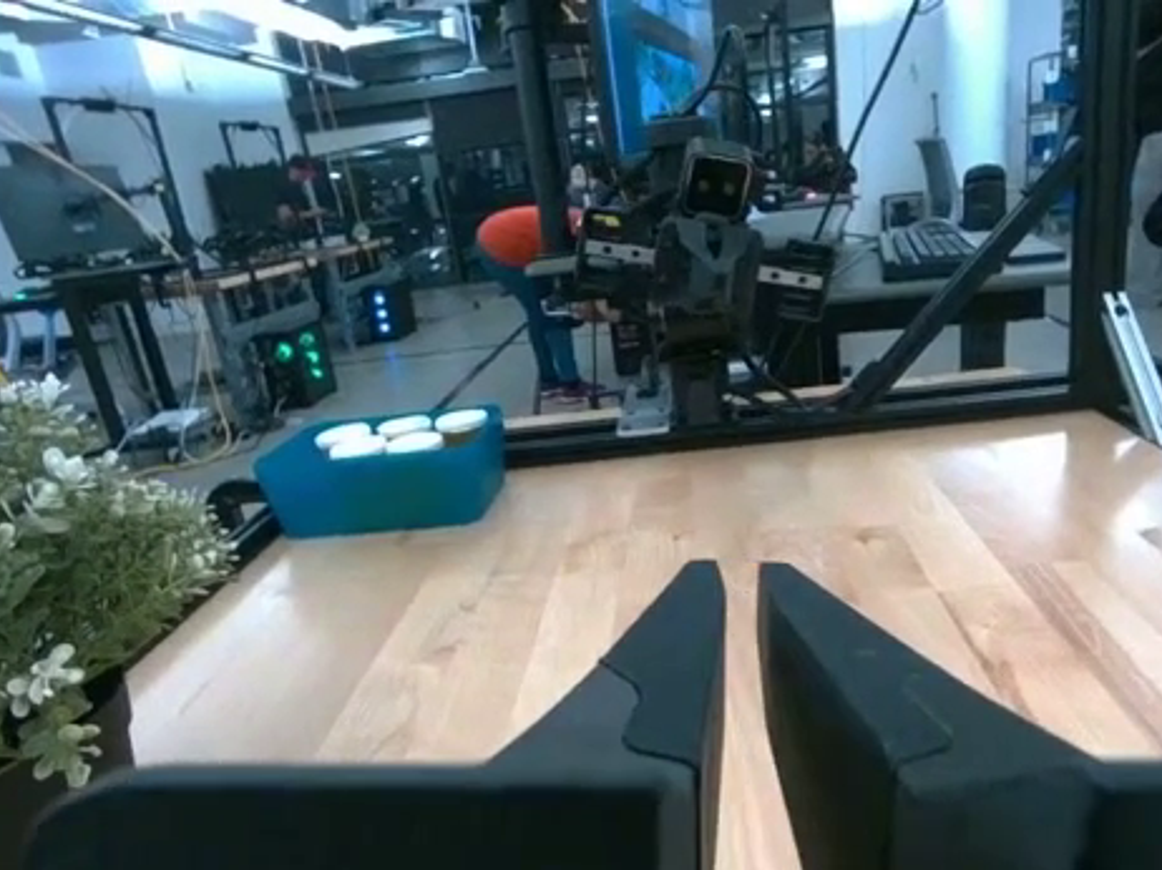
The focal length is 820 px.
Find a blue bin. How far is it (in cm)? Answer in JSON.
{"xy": [381, 473], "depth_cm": 63.9}
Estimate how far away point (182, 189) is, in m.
3.962
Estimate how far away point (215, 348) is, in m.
3.909
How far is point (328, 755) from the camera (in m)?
0.393
